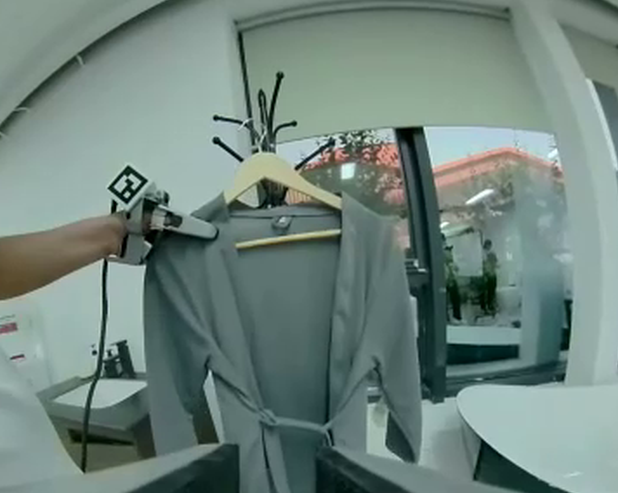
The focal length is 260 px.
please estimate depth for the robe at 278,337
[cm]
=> ~41.3 cm
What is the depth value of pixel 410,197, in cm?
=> ~123.5 cm
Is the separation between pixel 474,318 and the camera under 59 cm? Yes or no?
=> no
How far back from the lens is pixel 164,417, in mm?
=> ~330 mm
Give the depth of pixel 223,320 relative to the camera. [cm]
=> ~39.0 cm
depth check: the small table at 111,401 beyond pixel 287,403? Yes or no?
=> yes
